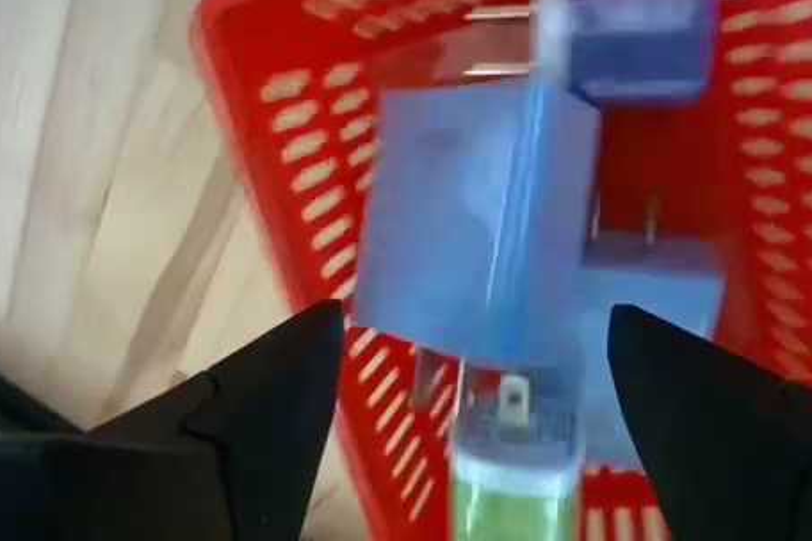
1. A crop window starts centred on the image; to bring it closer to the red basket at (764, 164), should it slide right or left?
right
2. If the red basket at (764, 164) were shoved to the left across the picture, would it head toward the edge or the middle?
the middle
